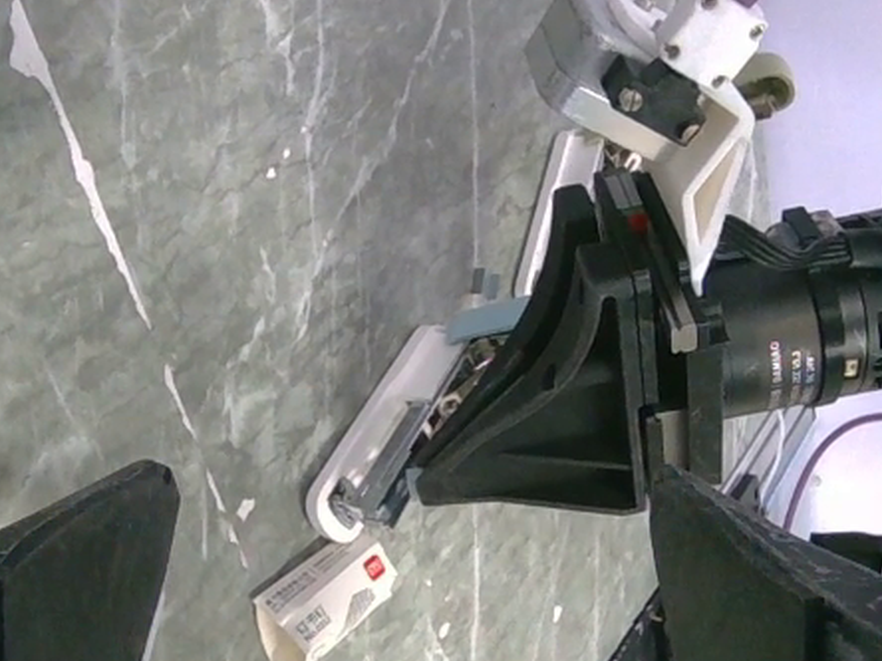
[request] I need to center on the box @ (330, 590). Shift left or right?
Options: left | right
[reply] left
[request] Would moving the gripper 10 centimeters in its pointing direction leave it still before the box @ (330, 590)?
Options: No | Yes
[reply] No
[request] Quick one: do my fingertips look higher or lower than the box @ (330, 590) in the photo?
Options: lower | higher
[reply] higher
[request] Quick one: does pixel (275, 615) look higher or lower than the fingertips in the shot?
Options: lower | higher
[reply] lower
